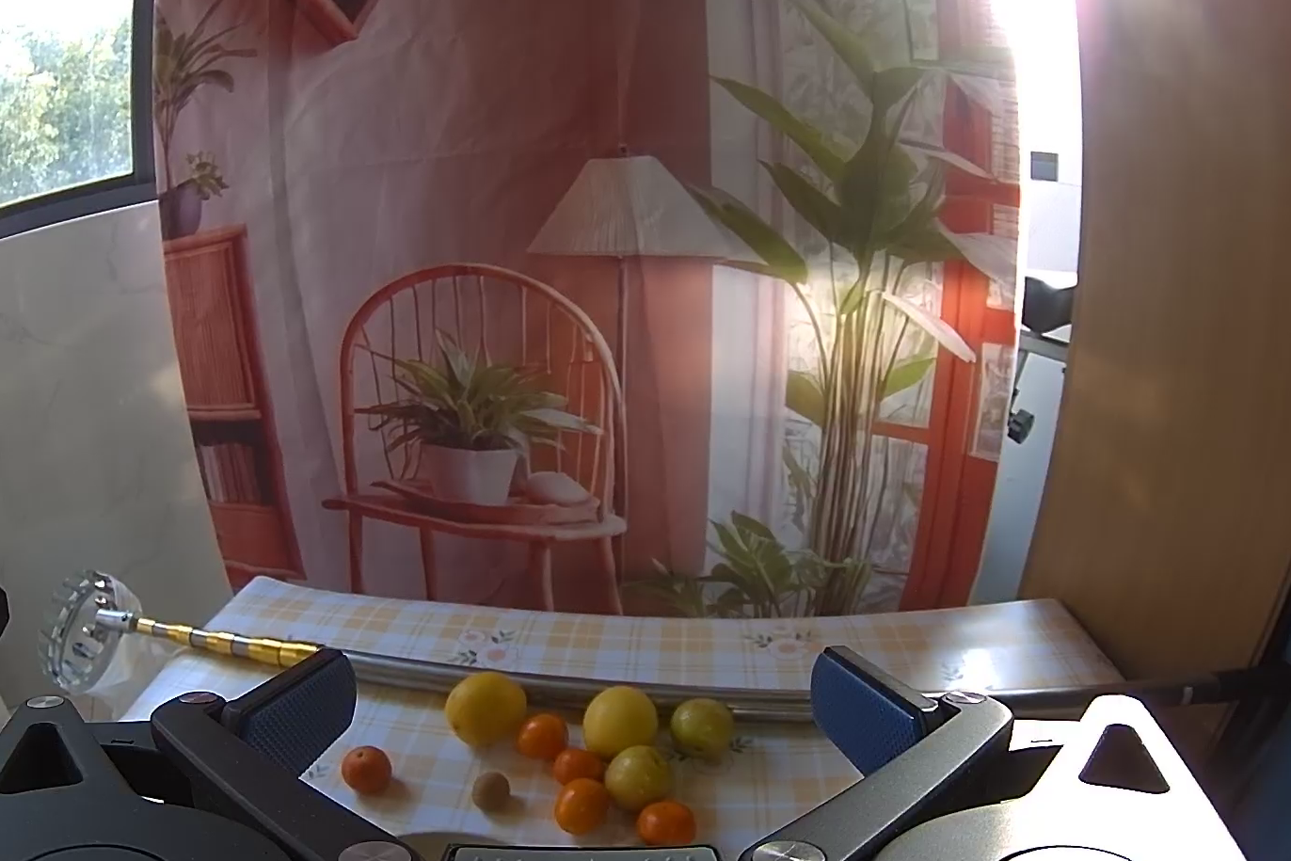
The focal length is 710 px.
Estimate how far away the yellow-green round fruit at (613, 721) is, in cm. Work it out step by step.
Physical size ≈ 5.4 cm
Endpoints: (583, 732), (654, 707)
Size in pixels = √((654 − 583)² + (732 − 707)²) = 75 px
Distance from the camera = focal length × physical size ÷ size in pixels = 710 × 5.4 ÷ 75 = 51.1 cm
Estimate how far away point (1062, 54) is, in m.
0.58
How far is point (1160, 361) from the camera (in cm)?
48.8
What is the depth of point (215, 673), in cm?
59.1
